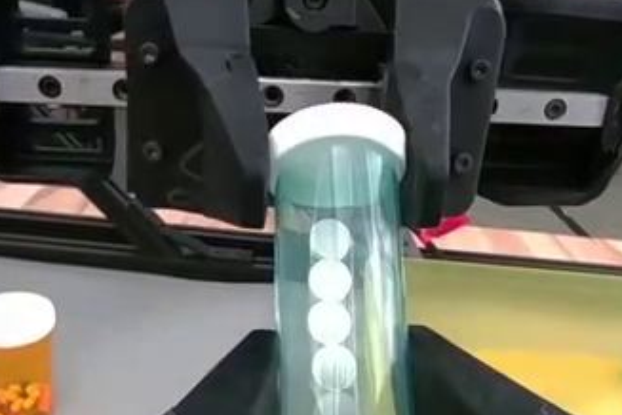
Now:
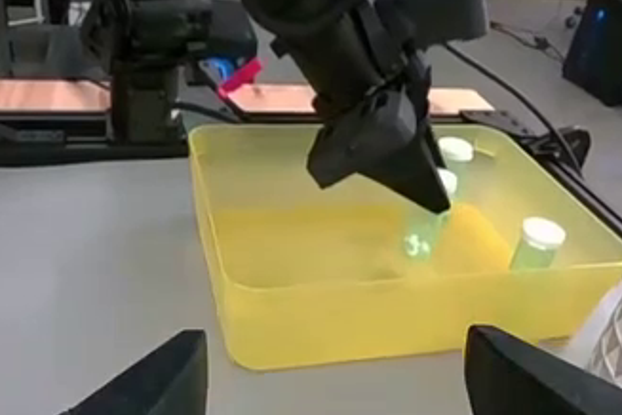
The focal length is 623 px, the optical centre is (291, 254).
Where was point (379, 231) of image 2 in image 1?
[579, 389]
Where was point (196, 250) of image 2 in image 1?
hidden
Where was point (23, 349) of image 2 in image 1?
out of view
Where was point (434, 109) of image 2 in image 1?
out of view
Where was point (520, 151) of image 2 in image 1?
out of view
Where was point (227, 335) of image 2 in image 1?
out of view
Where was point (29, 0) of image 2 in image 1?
hidden
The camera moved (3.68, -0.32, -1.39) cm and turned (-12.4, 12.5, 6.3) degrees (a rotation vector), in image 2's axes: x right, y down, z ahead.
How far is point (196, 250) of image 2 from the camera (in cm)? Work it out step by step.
Match in image 1: hidden, so can't triangulate
Estimated depth ≈ 43.5 cm
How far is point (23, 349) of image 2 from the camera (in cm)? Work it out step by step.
Match in image 1: out of view, so can't triangulate
Estimated depth ≈ 34.4 cm
